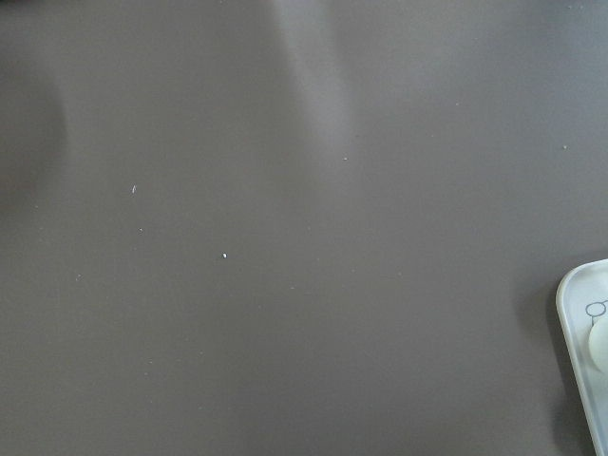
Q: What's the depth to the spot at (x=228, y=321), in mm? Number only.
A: 381
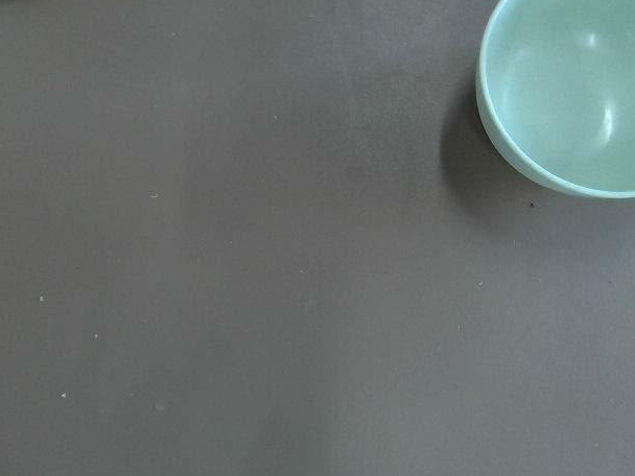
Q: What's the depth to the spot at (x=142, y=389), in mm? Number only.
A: 294
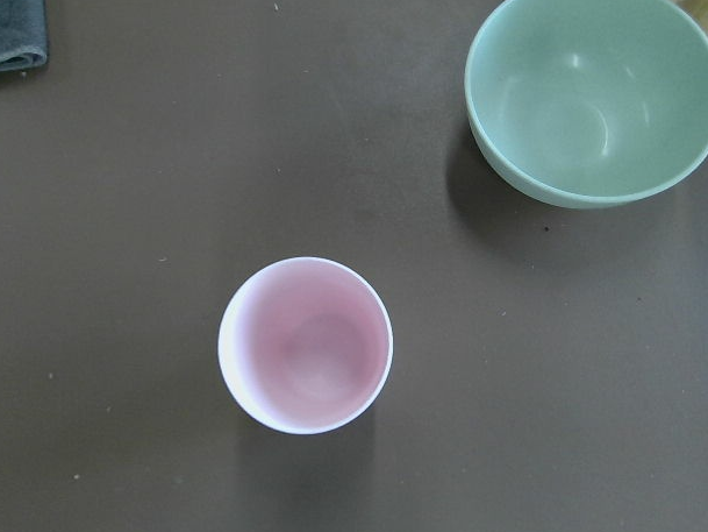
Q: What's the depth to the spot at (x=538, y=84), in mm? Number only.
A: 336
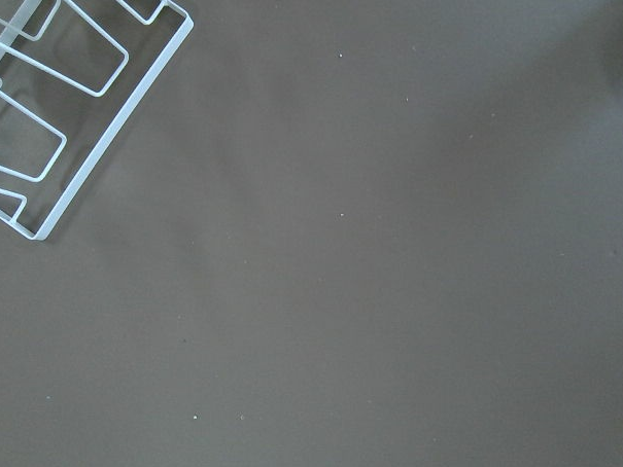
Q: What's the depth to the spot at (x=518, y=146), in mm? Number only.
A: 387
